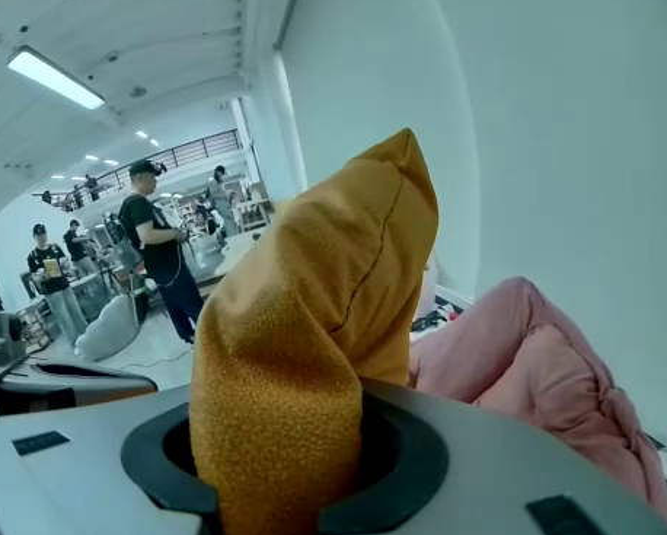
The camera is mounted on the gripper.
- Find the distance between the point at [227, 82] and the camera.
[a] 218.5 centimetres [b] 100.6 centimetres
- [a]
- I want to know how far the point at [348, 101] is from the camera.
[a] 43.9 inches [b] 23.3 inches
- [a]
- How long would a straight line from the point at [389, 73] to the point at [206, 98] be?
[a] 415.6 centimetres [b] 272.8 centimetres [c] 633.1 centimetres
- [b]
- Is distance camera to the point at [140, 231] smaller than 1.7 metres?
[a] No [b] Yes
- [b]
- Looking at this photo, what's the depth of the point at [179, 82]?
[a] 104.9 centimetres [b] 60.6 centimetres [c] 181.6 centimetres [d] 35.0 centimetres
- [c]
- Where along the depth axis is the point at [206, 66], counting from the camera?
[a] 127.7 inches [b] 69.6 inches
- [b]
